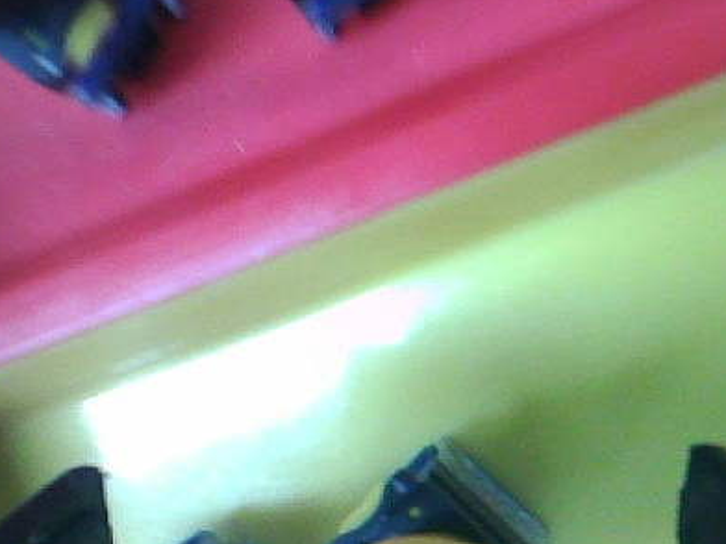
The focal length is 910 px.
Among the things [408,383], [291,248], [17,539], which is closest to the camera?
[17,539]

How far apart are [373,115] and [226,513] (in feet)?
0.326

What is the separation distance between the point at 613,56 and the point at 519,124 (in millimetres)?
21

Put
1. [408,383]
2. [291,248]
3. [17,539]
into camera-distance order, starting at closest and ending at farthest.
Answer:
[17,539] → [291,248] → [408,383]

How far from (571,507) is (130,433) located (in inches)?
4.12

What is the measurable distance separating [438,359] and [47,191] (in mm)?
100

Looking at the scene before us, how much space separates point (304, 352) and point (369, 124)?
0.179 ft

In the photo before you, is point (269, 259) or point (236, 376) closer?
point (269, 259)

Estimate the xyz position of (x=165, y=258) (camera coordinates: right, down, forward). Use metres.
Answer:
(-0.040, -0.003, 0.184)

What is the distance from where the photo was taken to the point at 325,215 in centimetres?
17.9

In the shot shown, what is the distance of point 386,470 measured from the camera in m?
0.211

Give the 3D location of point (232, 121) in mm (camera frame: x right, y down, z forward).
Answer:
(-30, -35, 210)

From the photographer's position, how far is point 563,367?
20.3cm

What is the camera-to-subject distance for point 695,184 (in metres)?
0.196

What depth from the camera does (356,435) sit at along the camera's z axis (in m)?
0.211

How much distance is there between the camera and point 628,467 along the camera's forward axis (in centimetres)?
20.2

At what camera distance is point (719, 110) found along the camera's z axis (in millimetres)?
188

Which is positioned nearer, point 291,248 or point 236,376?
point 291,248

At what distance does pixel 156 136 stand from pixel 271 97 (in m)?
0.029

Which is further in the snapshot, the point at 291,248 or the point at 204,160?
the point at 204,160

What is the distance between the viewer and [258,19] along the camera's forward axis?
0.208m

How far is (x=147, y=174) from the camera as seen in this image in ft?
0.703

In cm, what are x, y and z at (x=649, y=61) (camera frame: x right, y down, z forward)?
(5.3, -3.9, 16.9)
